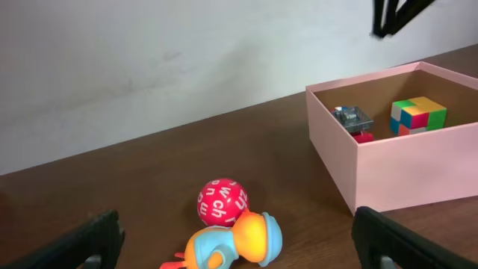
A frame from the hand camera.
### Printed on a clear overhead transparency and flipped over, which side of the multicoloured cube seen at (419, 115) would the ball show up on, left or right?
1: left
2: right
2

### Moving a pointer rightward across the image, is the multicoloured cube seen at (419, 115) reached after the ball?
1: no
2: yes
2

